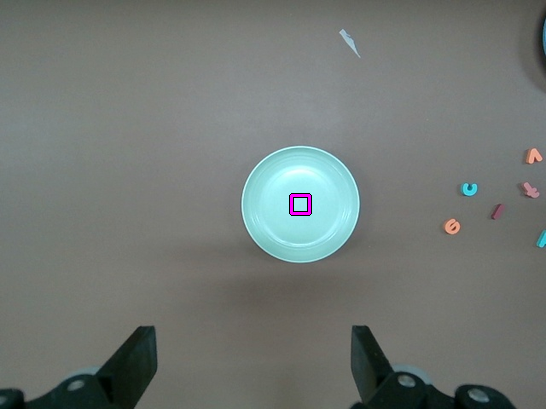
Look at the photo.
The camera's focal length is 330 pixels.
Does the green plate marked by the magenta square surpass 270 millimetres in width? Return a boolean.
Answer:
false
